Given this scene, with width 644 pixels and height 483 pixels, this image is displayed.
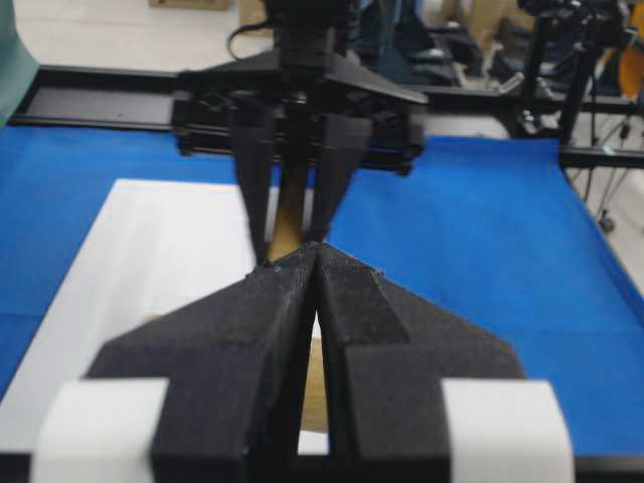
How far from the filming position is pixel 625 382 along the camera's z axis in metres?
0.48

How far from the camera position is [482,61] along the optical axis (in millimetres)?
3299

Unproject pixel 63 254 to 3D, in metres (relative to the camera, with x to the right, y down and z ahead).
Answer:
(-0.220, 0.014, 0.569)

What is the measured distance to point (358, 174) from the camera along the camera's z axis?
72.0 centimetres

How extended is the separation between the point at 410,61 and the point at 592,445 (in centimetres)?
292.3

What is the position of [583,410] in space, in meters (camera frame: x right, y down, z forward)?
(0.195, 0.123, 0.458)

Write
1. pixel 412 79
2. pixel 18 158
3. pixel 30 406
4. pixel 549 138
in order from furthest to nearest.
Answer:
pixel 412 79 > pixel 549 138 > pixel 18 158 > pixel 30 406

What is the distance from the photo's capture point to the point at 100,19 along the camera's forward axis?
11.691 feet

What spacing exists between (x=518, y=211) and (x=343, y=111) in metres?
0.39

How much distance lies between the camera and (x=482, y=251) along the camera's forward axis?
2.020ft

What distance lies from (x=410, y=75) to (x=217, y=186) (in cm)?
251.9

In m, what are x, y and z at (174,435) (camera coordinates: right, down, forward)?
(-0.014, 0.021, 0.068)

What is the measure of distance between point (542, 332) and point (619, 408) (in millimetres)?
85

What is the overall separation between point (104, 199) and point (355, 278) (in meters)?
0.56

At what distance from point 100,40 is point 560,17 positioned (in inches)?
122.32

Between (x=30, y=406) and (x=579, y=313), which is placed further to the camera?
(x=579, y=313)

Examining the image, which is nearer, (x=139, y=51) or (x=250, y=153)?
(x=250, y=153)

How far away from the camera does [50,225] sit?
60.3cm

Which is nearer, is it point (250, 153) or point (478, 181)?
point (250, 153)

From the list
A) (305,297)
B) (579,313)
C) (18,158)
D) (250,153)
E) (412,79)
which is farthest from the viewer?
(412,79)

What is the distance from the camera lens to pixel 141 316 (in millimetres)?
504

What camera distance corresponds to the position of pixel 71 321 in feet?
1.62

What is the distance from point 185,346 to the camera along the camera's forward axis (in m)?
0.08
